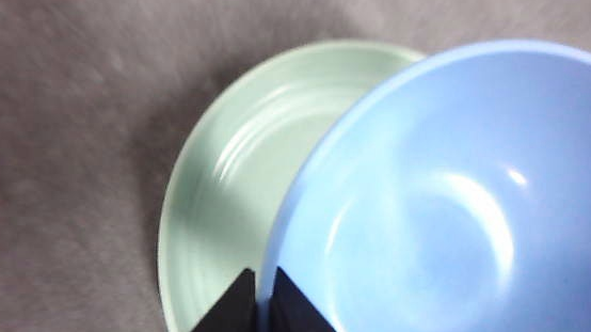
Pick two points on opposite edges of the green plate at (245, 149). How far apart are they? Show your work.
Physical size ≈ 14.8 cm
Opposite edges: (160, 292), (345, 41)
Apparent size = sqrt((345 - 160)^2 + (292 - 41)^2) = 312 px
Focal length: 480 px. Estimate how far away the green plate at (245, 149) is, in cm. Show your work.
Depth = focal length * physical size / apparent size = 480 * 14.8 / 312 = 22.8 cm
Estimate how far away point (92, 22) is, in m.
0.233
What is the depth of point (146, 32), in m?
0.240
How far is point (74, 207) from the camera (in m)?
0.216
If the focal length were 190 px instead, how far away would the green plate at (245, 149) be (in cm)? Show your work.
Depth = focal length * physical size / apparent size = 190 * 14.8 / 312 = 9.0 cm
